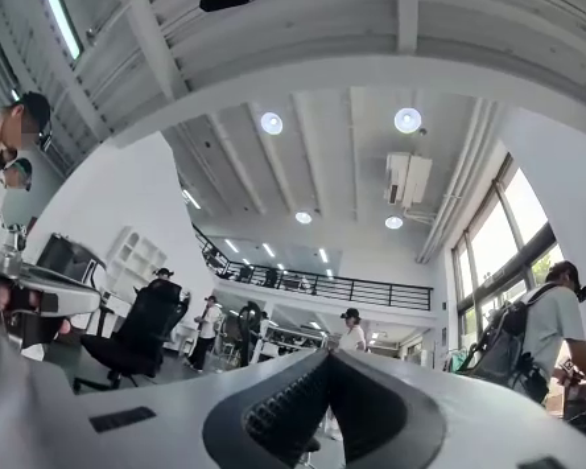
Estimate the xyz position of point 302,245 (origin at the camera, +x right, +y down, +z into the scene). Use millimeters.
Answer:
(381, 413, 7804)

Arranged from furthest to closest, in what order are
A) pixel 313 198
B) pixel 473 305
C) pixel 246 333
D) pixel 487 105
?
pixel 313 198
pixel 473 305
pixel 487 105
pixel 246 333

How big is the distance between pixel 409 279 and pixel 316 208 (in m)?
4.517

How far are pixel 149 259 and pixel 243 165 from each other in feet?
15.423

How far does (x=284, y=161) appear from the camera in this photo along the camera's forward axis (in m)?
6.829

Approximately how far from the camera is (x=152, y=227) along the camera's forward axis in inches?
151.74

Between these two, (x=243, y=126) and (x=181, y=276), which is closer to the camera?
(x=181, y=276)

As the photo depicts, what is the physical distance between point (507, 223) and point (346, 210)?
17.843ft

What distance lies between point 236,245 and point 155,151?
5.603 metres

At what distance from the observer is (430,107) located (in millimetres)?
3506

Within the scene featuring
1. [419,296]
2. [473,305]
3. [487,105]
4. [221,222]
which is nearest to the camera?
[487,105]

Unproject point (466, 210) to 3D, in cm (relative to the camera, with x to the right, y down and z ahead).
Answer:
(421.4, -66.8, 377.9)

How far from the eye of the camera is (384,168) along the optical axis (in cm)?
546.6

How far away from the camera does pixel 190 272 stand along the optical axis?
193.29 inches

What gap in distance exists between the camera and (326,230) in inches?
310.35

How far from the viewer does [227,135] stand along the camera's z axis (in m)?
6.358

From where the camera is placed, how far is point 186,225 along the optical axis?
4.758 meters

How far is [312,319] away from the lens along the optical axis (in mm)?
7122

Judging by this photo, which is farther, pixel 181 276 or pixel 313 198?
pixel 313 198

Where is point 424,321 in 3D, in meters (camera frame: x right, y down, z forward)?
(4.022, 2.720, 5.001)

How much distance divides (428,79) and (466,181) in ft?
13.372

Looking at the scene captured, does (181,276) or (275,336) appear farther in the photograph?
(275,336)

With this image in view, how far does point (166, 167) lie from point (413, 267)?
7725 mm
